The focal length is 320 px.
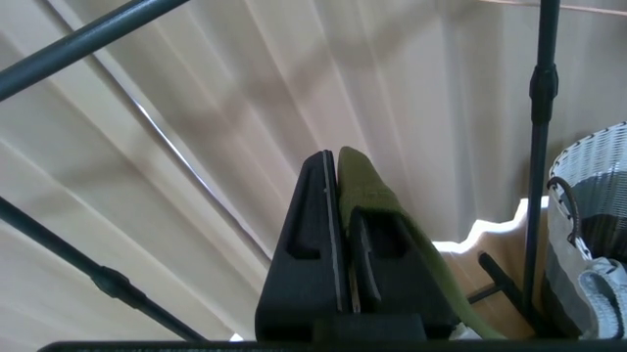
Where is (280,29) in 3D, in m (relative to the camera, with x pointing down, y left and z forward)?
(-0.243, 0.048, 0.527)

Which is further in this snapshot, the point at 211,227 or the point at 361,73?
the point at 211,227

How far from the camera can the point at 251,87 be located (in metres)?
0.581

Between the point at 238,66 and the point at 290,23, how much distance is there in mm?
115

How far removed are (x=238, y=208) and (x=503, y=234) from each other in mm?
848

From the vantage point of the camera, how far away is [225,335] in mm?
1045

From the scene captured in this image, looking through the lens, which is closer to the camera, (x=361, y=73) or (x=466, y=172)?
(x=361, y=73)

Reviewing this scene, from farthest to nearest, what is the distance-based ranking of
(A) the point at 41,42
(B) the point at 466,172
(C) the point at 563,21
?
(B) the point at 466,172
(C) the point at 563,21
(A) the point at 41,42

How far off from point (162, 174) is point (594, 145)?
102.0 centimetres

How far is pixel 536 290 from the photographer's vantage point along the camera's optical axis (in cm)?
92.8

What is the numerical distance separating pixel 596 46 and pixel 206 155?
0.857 m

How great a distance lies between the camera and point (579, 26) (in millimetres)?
647

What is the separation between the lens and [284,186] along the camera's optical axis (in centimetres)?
71.9

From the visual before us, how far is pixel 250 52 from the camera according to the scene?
0.541 meters

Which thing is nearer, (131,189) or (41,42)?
(41,42)

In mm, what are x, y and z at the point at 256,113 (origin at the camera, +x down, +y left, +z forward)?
(-120, 103, 612)

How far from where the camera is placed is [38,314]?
0.812 m

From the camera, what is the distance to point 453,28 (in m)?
0.596

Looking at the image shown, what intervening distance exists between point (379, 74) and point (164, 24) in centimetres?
38.3

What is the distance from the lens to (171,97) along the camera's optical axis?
547mm

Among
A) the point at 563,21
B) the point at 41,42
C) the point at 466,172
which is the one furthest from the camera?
the point at 466,172

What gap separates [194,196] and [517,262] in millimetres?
1044

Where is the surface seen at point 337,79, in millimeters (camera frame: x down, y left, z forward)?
(-185, -53, 609)
